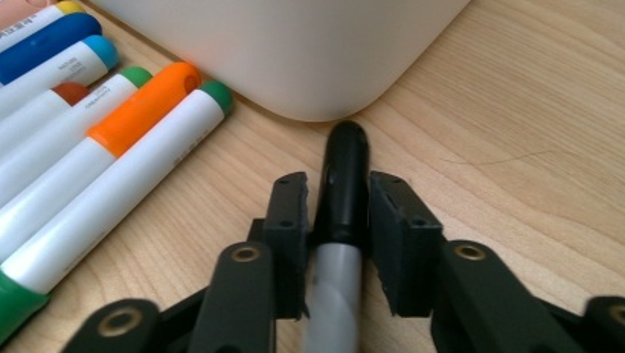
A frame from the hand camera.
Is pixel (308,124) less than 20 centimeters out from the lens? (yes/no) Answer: yes
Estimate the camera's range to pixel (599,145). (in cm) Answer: 13 centimeters
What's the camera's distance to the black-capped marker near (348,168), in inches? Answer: 4 inches
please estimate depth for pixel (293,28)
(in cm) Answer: 9 centimeters
